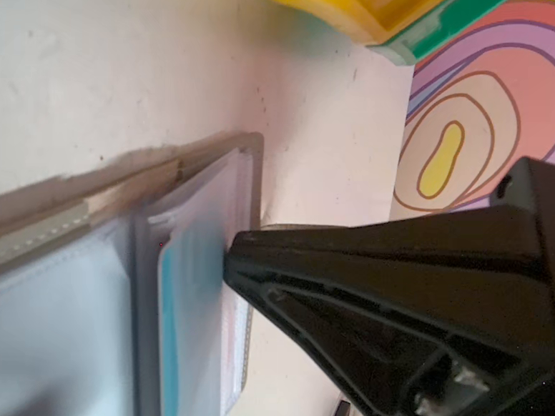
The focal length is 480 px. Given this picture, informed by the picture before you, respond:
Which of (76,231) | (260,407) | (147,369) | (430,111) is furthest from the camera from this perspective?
(430,111)

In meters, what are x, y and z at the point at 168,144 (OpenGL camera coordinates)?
(-0.030, 0.016, -0.126)

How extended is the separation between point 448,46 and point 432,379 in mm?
587

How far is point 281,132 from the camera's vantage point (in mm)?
215

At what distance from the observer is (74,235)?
91mm

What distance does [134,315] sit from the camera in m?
0.11

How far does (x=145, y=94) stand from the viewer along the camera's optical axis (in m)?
0.11

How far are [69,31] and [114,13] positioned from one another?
0.54 inches

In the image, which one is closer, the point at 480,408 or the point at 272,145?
the point at 480,408

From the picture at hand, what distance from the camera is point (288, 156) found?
0.753ft

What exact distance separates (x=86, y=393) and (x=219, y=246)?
0.211ft

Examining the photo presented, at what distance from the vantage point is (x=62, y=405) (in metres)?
0.09

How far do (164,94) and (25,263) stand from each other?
56 mm

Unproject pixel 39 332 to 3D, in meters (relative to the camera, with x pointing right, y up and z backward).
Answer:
(-0.045, -0.022, -0.084)

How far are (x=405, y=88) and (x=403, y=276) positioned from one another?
48.1 cm

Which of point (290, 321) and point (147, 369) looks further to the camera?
point (290, 321)

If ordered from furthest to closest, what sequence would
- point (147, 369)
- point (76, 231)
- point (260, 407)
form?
point (260, 407) → point (147, 369) → point (76, 231)

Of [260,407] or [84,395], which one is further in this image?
[260,407]

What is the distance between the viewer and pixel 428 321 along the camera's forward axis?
0.13 meters

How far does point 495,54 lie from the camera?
65.9 centimetres

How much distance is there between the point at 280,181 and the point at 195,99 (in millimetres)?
93

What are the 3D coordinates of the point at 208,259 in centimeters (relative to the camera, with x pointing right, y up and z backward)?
(-2.1, -1.4, -14.3)

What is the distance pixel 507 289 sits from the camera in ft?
0.44
